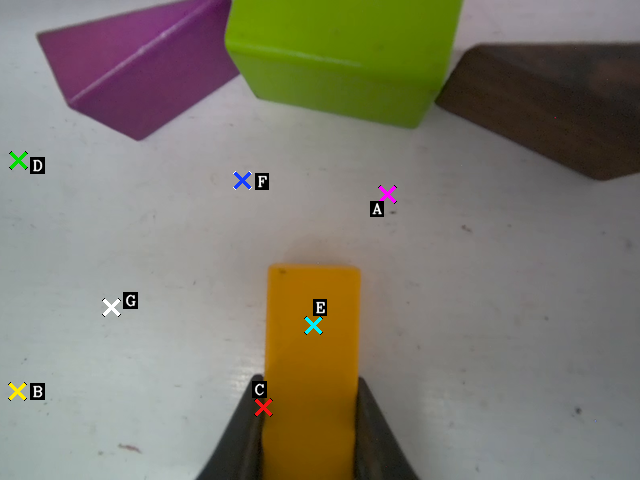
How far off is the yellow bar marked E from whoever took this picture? 8.0 cm
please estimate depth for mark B 10.7 cm
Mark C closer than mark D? yes
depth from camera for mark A 9.9 cm
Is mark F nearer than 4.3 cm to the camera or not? no
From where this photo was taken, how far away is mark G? 10.6 cm
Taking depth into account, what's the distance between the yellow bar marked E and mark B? 13.5 cm
